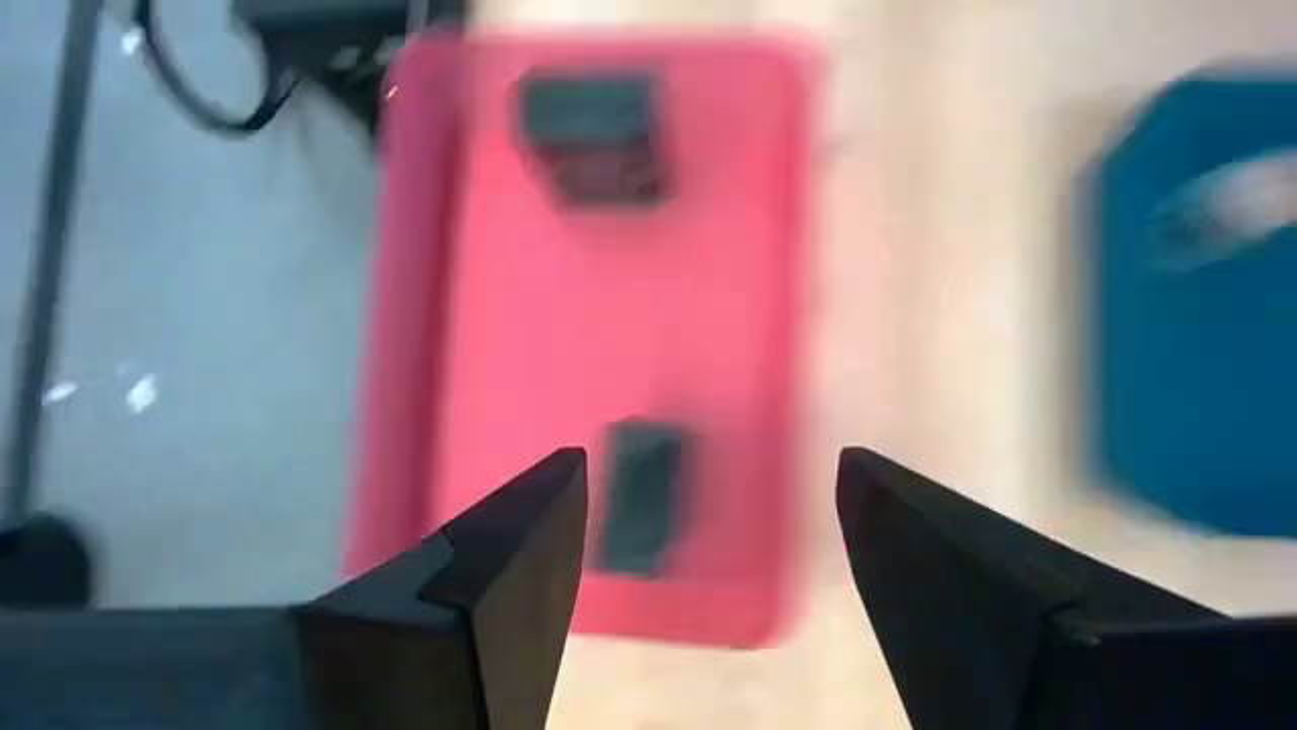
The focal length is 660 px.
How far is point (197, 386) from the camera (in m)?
1.060
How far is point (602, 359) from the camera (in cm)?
32.6
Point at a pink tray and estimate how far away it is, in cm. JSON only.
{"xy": [606, 305], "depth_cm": 32.8}
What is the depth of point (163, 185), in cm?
106.9
